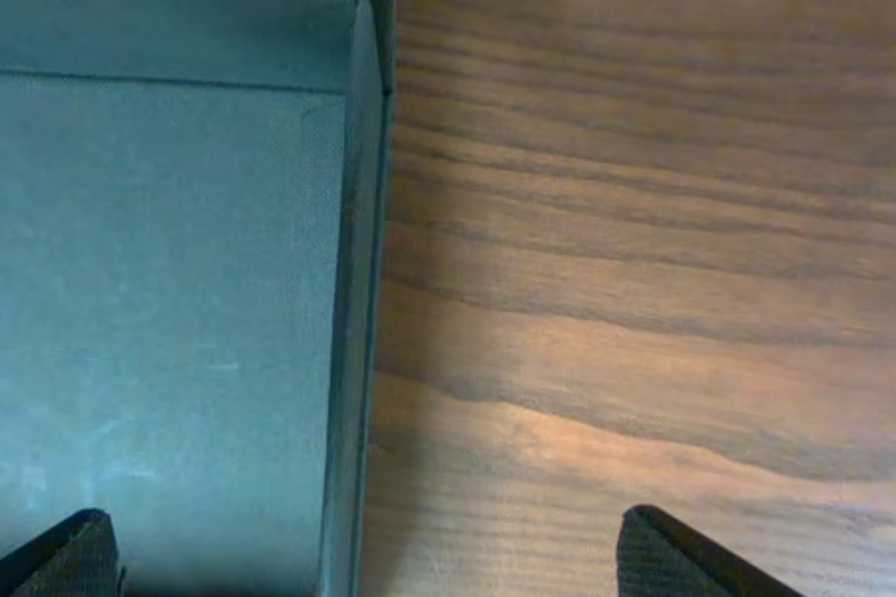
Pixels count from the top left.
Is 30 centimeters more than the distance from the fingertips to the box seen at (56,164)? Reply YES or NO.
YES
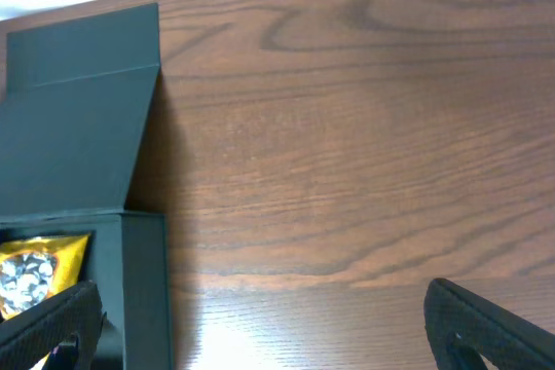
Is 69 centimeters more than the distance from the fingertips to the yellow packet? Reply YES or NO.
YES
